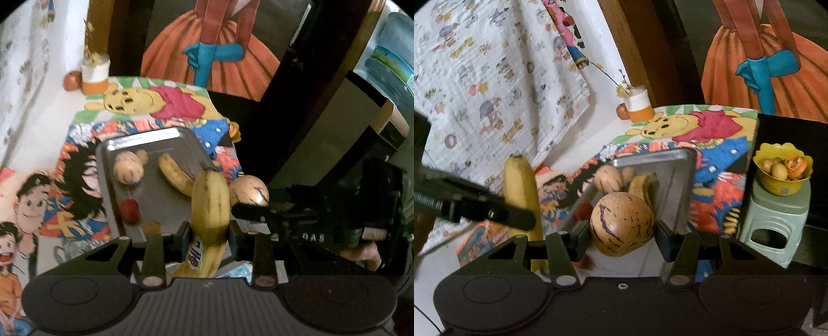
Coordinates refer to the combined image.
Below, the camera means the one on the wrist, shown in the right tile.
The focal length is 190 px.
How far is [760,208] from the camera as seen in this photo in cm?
50.2

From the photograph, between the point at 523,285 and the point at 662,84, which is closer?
the point at 523,285

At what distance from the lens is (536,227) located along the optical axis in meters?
0.156

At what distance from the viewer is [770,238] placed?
53.4cm

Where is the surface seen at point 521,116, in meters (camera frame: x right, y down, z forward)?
(-0.261, -0.159, 0.432)

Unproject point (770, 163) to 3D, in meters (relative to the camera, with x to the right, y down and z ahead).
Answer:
(0.458, -0.045, 0.469)

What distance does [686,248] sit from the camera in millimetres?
76

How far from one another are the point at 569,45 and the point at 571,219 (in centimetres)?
53.3

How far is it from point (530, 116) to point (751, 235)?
0.827 m

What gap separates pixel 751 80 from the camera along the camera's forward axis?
1.661 feet

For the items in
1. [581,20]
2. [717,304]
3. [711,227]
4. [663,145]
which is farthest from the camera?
[581,20]

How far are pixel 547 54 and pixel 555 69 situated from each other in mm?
54

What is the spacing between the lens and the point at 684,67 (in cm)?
66.2

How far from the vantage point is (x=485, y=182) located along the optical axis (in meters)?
0.393

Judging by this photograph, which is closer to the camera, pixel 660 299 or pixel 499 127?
pixel 660 299

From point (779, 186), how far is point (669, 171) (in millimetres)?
382

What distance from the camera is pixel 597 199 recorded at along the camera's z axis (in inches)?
13.77
